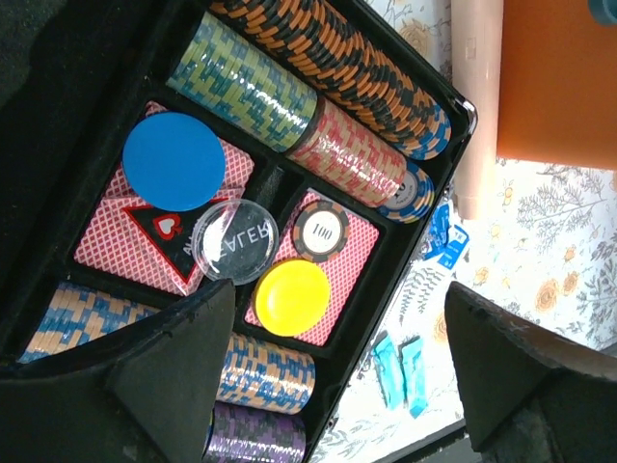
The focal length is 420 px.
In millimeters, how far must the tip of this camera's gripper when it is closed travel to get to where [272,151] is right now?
113

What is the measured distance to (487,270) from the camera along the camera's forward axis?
378 millimetres

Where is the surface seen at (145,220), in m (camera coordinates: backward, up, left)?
(-0.224, 0.006, 0.085)

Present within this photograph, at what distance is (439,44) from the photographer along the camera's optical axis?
300mm

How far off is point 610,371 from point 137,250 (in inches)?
8.49

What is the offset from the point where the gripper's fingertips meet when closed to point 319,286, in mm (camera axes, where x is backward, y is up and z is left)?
(-118, -15, 3)

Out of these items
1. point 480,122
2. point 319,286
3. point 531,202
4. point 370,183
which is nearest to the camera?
point 370,183

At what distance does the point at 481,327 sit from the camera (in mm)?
102

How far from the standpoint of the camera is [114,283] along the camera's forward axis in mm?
218

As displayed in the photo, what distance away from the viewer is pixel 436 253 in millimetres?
326

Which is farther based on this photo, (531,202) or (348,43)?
(531,202)

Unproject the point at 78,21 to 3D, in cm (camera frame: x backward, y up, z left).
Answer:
(-17.3, 8.4, 9.1)

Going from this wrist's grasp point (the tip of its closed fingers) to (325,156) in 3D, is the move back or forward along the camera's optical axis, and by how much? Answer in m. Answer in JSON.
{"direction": "forward", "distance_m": 0.082}

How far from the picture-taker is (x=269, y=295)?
254 millimetres

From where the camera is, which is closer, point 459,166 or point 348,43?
point 348,43

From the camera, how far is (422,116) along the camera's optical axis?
261 mm

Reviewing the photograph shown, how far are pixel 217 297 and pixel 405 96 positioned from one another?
0.600ft

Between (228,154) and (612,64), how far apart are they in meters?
0.234

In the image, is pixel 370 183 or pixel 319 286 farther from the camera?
pixel 319 286

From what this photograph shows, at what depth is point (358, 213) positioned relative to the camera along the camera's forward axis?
28.0 cm

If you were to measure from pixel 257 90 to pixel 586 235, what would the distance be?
41.9 centimetres

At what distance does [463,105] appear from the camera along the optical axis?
275 millimetres

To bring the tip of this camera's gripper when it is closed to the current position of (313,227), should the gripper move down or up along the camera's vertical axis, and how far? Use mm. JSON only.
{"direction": "up", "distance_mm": 23}

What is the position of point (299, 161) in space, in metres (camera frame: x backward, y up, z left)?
(-0.235, 0.039, 0.005)

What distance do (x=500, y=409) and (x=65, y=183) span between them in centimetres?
19.1

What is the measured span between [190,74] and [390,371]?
271mm

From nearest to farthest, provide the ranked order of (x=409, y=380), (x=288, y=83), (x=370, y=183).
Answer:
1. (x=288, y=83)
2. (x=370, y=183)
3. (x=409, y=380)
